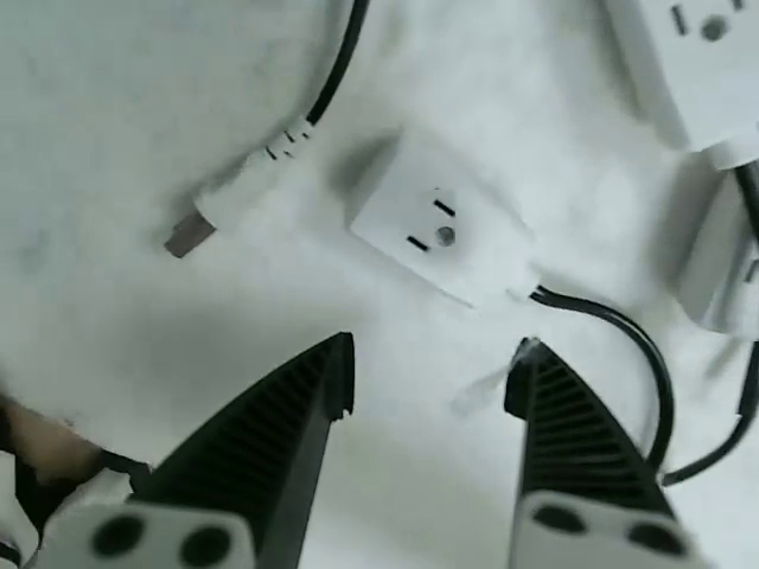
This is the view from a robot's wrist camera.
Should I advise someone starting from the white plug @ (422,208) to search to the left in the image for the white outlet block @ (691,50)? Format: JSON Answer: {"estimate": "no"}
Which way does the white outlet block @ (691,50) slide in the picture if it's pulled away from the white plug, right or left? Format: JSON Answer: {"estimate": "right"}
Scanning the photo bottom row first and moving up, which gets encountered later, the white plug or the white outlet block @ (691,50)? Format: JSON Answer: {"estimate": "the white outlet block"}
